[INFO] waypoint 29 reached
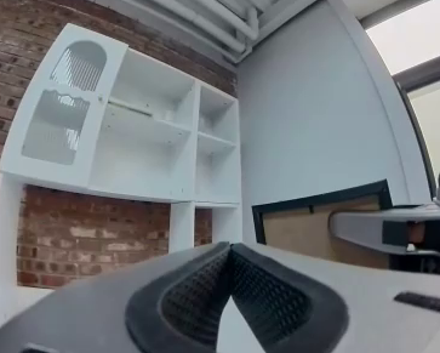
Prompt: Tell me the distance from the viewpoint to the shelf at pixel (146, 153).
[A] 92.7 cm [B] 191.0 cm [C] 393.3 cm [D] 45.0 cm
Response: [A] 92.7 cm

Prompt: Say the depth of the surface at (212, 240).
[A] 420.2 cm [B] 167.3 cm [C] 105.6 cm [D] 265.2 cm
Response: [C] 105.6 cm

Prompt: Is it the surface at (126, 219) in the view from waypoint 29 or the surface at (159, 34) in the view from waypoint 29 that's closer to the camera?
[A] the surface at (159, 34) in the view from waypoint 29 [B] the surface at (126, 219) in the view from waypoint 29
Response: [B] the surface at (126, 219) in the view from waypoint 29

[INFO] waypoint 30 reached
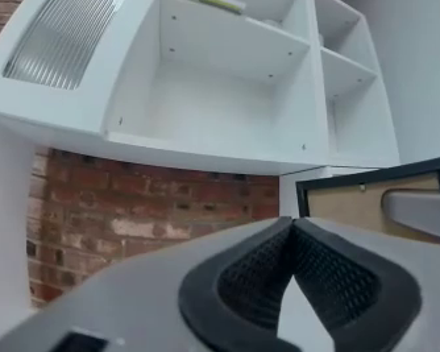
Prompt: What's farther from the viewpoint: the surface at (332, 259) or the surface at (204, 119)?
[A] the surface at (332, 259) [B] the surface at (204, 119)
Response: [B] the surface at (204, 119)

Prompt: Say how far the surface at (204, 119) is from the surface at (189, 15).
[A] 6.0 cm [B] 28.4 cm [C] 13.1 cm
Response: [B] 28.4 cm

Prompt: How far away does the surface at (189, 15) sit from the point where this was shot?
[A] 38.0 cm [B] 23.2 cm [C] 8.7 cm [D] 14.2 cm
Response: [A] 38.0 cm

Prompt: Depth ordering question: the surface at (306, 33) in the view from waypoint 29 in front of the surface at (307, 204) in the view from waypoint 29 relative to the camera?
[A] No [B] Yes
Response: [A] No

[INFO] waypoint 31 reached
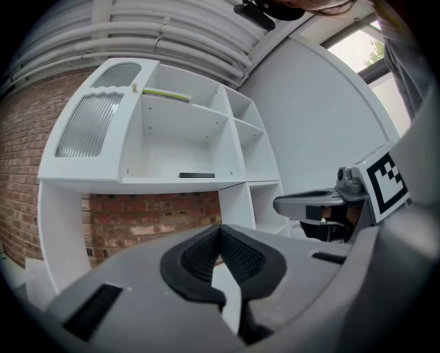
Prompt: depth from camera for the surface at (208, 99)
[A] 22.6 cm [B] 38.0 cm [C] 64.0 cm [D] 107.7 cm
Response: [C] 64.0 cm

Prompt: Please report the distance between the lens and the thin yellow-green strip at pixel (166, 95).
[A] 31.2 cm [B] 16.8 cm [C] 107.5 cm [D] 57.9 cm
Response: [A] 31.2 cm

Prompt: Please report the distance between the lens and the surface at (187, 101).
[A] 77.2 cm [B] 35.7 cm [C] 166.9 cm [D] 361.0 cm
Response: [B] 35.7 cm

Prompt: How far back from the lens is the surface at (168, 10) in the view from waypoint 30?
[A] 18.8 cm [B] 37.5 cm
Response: [B] 37.5 cm

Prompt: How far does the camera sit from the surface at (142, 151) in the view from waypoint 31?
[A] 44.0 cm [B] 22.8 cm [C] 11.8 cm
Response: [A] 44.0 cm

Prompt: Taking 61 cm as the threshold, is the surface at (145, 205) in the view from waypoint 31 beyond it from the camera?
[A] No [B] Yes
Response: [A] No

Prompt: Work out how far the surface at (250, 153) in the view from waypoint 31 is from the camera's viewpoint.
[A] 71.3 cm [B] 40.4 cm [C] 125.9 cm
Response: [A] 71.3 cm

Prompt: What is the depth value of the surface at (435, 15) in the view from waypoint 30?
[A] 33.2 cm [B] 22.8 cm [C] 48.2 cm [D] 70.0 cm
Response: [A] 33.2 cm

